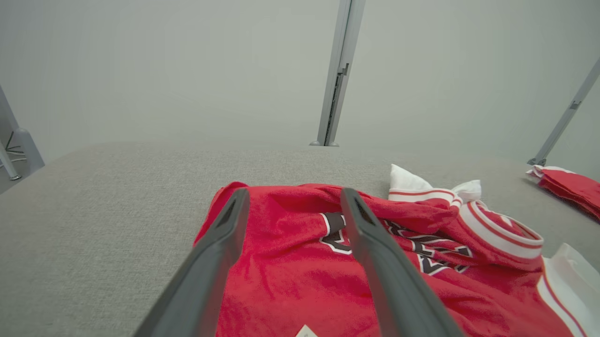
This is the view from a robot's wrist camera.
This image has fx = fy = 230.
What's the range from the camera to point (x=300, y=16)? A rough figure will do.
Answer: 64 centimeters
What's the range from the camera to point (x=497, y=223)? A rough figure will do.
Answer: 21 centimeters
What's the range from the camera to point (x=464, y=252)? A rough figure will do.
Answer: 22 centimeters
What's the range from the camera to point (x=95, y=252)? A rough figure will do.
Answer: 21 centimeters
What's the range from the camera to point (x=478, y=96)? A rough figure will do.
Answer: 83 centimeters
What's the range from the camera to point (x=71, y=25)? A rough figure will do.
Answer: 57 centimeters
